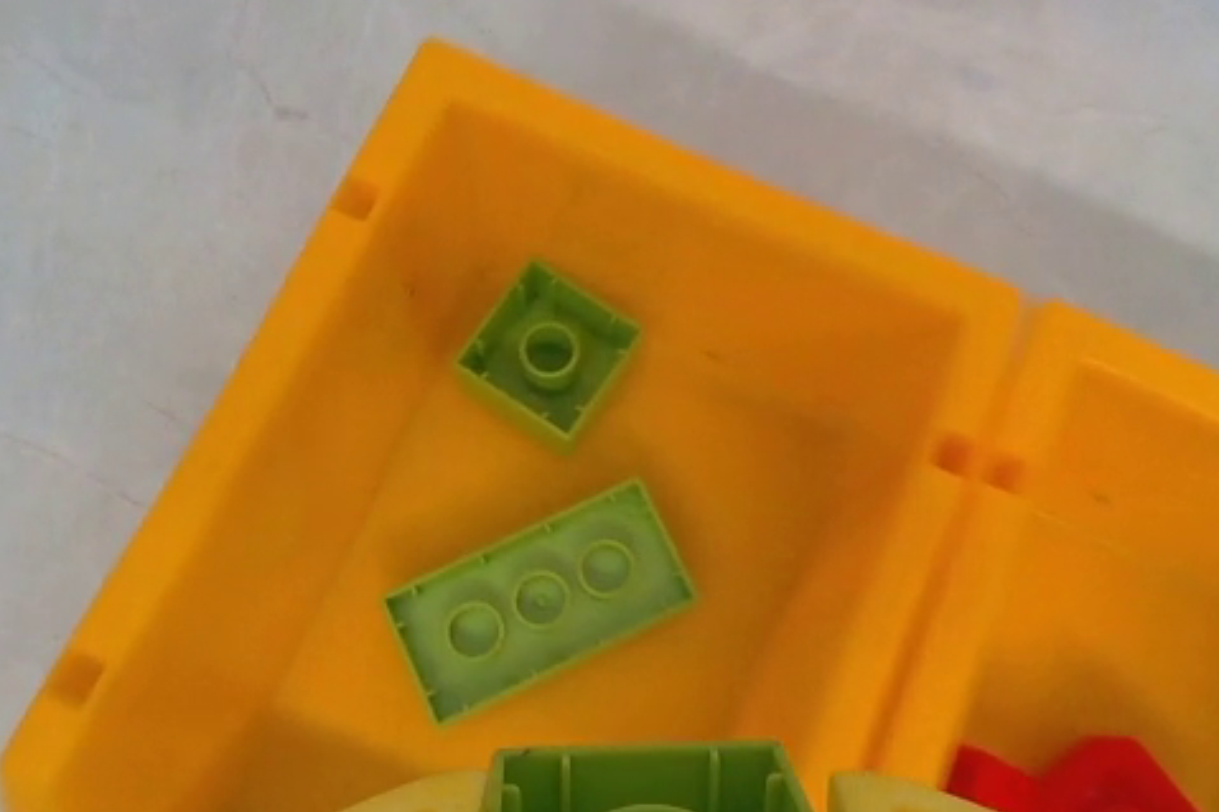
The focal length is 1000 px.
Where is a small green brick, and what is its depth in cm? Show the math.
Position in the image: (584, 579)
Opposite edges: (411, 660), (669, 539)
Size in the image = sqrt((669 - 411)^2 + (660 - 539)^2) = 285 px
Actual size ≈ 6.2 cm
Depth = focal length * actual size / size in the image = 1000 * 6.2 / 285 = 21.8 cm
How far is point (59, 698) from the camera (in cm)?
14.9
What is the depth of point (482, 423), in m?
0.239
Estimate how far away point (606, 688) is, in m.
0.228
